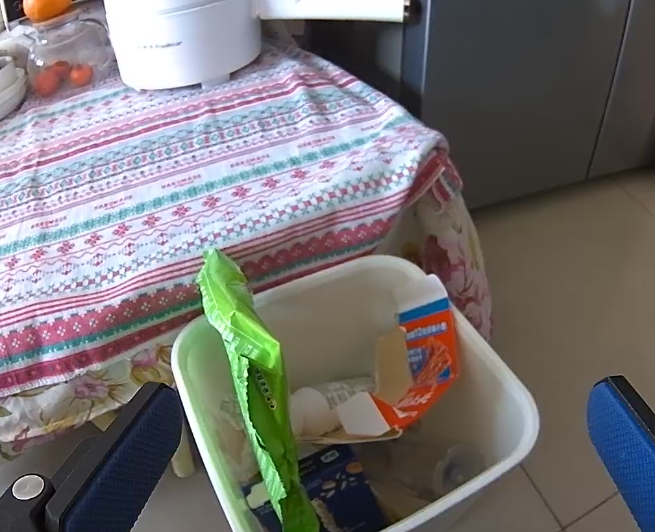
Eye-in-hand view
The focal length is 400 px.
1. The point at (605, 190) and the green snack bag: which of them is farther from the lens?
the point at (605, 190)
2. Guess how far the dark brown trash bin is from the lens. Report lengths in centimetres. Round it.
can't see any dark brown trash bin
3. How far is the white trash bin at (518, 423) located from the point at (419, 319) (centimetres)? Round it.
about 13 cm
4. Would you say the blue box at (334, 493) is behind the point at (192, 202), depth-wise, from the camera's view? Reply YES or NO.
NO
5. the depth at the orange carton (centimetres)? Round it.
about 37 cm
